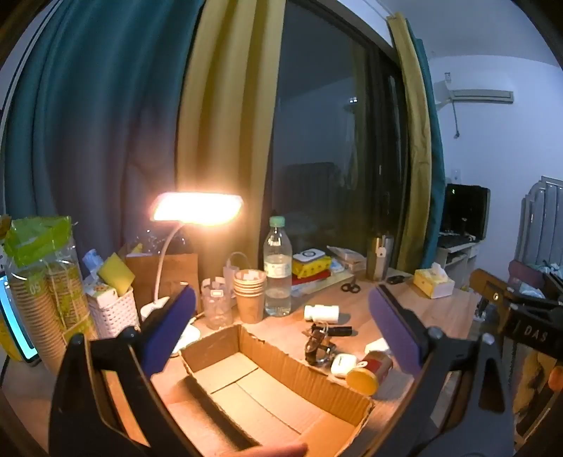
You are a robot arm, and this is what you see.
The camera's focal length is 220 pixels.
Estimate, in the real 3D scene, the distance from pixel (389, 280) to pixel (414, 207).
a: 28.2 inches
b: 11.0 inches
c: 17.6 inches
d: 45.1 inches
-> a
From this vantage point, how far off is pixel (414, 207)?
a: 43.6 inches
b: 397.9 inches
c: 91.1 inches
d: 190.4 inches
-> a
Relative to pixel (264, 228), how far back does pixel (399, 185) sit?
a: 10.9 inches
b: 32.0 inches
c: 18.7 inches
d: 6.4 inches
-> c
